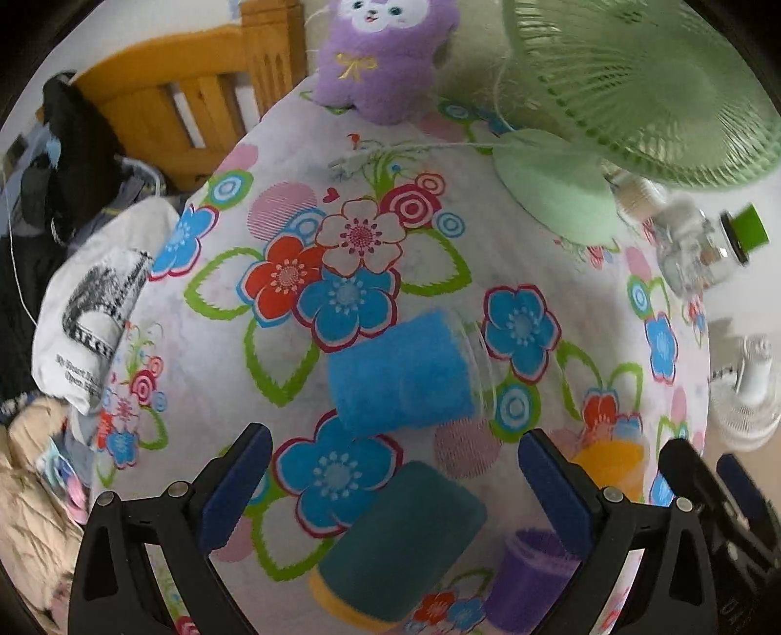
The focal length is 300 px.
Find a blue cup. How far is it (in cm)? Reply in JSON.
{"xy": [424, 373], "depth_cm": 14.8}
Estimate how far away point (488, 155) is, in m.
0.278
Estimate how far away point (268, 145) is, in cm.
24.6
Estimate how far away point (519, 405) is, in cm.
21.5
